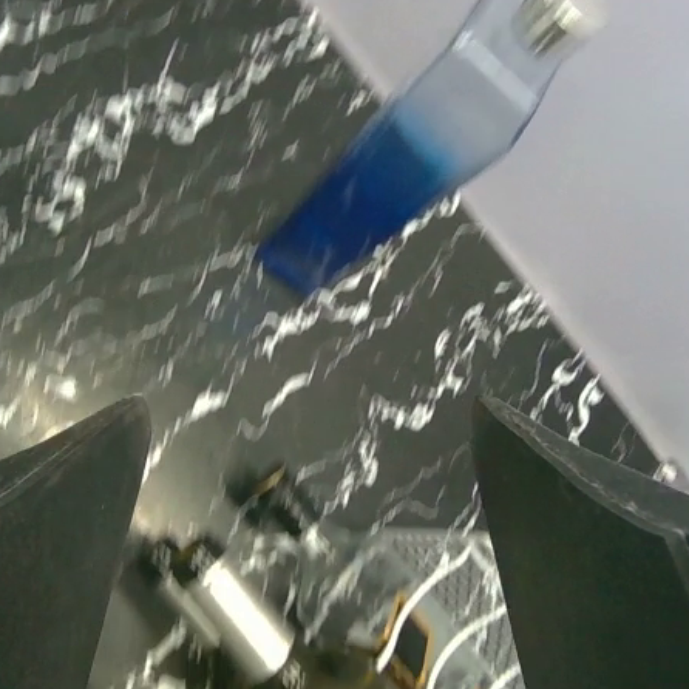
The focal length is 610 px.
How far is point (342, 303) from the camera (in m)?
0.537
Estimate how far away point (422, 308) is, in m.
0.573
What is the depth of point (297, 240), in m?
0.459
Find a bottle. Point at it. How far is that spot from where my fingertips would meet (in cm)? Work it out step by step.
Where the fingertips would meet: pixel (308, 411), depth ≈ 14.9 cm
Bottle: pixel (473, 101), depth ≈ 29.0 cm
Forward = object depth − fingertip depth = 29.0 − 14.9 = 14.1 cm
Right of the fingertips ≈ 7.8 cm
Down from the fingertips ≈ -13.0 cm
Total distance = √(forward² + right² + down²) = √(14.1² + 7.8² + (-13.0)²) = 20.7 cm
